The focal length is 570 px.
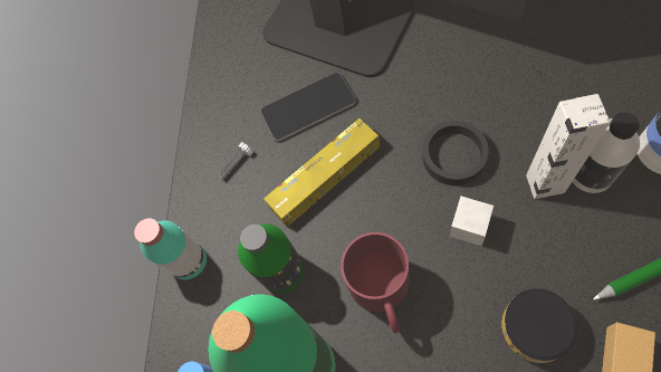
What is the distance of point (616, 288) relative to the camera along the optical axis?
2.317 ft

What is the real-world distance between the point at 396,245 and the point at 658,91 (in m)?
0.470

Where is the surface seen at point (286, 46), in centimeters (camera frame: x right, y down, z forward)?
(-7.2, -22.9, 92.3)

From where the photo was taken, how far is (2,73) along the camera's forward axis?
0.743m

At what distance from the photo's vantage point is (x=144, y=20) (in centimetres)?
115.0

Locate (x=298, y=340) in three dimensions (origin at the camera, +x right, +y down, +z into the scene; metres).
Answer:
(-0.028, 0.136, 0.516)

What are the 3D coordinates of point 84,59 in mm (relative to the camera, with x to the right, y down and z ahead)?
(-398, -205, 930)

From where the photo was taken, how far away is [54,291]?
0.846 metres

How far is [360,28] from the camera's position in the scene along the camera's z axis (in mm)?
918

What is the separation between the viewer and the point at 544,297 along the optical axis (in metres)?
0.697

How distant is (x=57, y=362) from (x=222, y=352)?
1.613 feet

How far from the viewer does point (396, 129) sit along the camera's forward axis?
85.1cm

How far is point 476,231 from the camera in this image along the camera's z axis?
0.730 metres

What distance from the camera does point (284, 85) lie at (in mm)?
906
